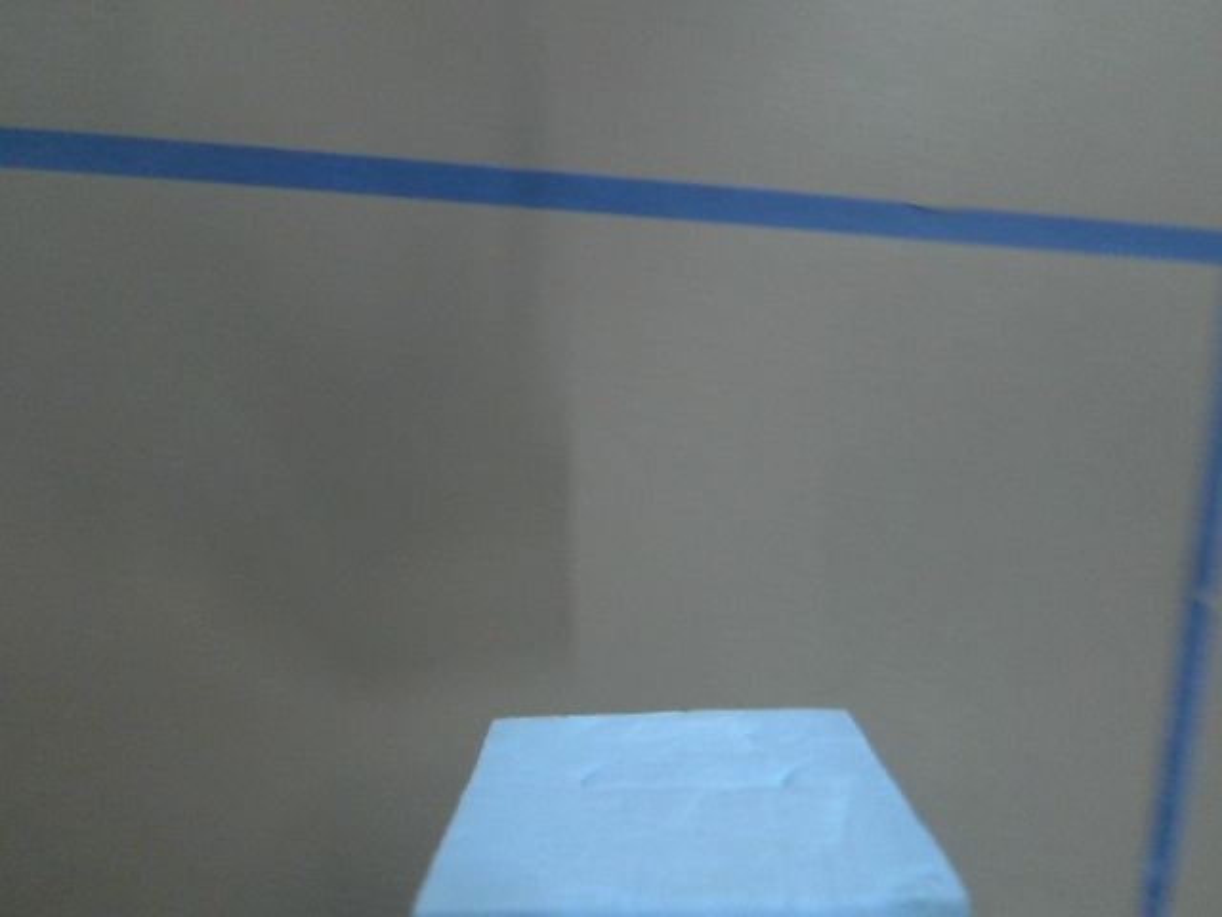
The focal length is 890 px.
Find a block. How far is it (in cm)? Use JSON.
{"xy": [701, 812], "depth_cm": 13.9}
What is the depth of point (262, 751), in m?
0.23
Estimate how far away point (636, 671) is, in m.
0.23
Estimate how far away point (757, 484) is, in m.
0.23
